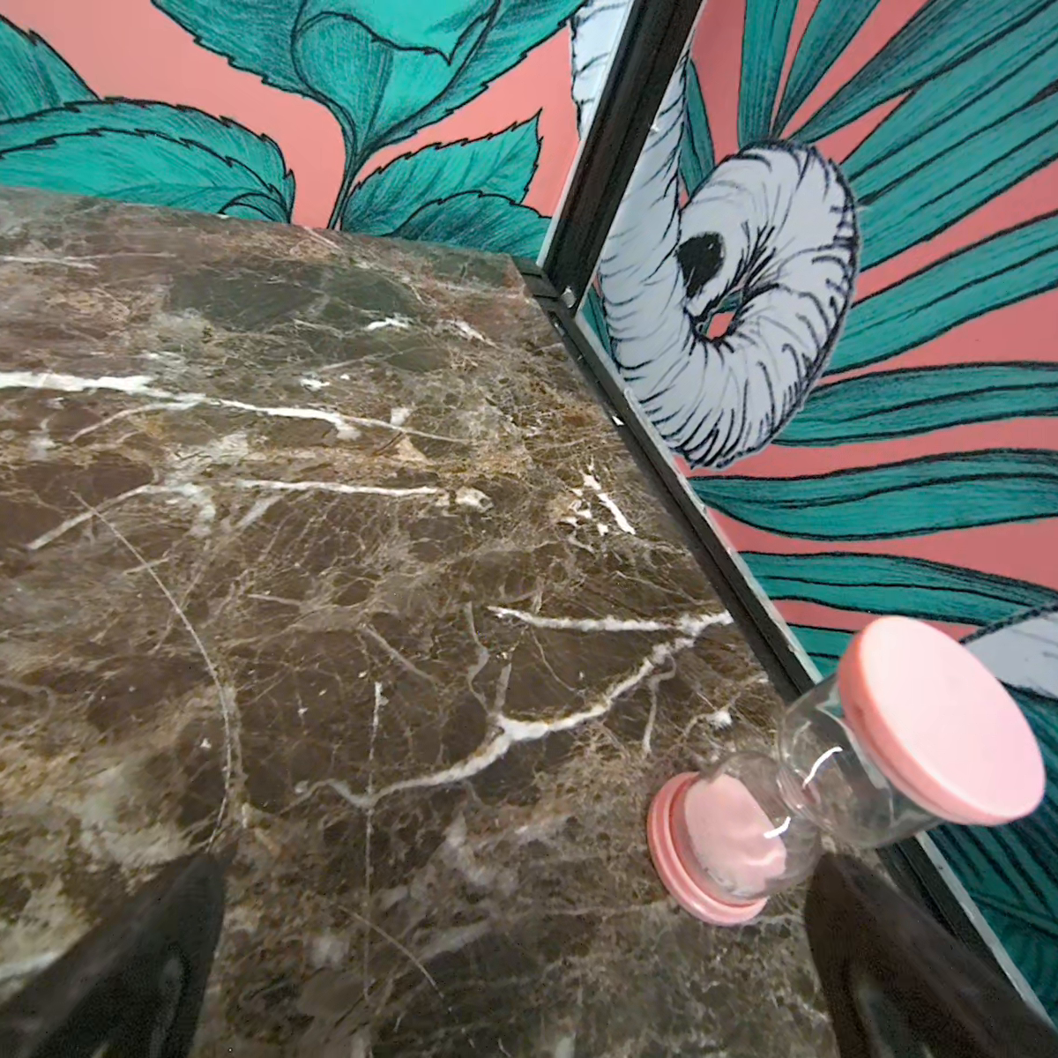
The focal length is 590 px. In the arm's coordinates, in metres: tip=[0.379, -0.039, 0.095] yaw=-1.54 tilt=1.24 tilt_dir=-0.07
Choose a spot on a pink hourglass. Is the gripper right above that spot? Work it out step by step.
Pink hourglass: at (853, 778)
Spot straight below the gripper: (417, 989)
Gap right in the image ≈ 0.084 m
Gap up in the image ≈ 0.028 m
Image right, in the arm's axes = (cos(yaw), sin(yaw)) = (cos(-1.54), sin(-1.54)) = (0.031, -1.000)
Image up, in the arm's axes = (-sin(yaw), cos(yaw)) = (1.000, 0.031)
Move = gap right * image right + gap up * image up = 0.084 * (0.031, -1.000) + 0.028 * (1.000, 0.031) = (0.031, -0.083) m
New position = tip + move = (0.379, -0.039) + (0.031, -0.083) = (0.410, -0.122) m
Distance to move = sqrt(0.031^2 + (-0.083)^2) = 0.089 m
Lined up (within 0.02 m)? 0.089 >= 0.02, so no
